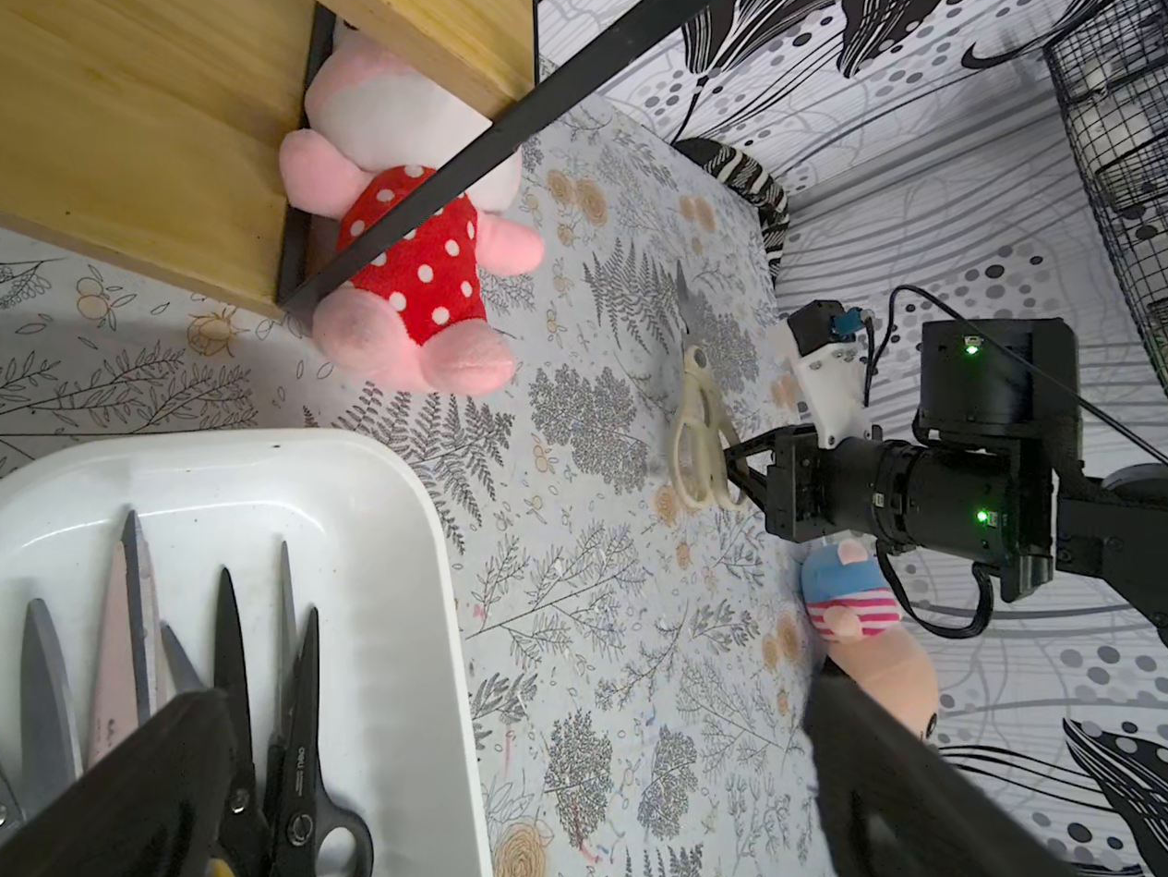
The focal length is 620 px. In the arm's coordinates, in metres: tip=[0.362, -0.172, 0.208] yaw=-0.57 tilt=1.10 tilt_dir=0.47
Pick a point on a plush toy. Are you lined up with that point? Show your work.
Plush toy: at (399, 326)
Where the gripper would land if lowered vertically: (124, 675)
Gap right in the image ≈ 0.070 m
Gap up in the image ≈ 0.133 m
Image right, in the arm's axes = (cos(yaw), sin(yaw)) = (cos(-0.57), sin(-0.57)) = (0.842, -0.540)
Image up, in the arm's axes = (-sin(yaw), cos(yaw)) = (0.540, 0.842)
Move = gap right × image right + gap up × image up = 0.070 × (0.842, -0.540) + 0.133 × (0.540, 0.842) = (0.131, 0.074) m
New position = tip + move = (0.362, -0.172) + (0.131, 0.074) = (0.493, -0.098) m
Length of the move = √(0.131² + 0.074²) = 0.150 m
Lined up (within 0.02 m)? 0.150 ≥ 0.02, so no
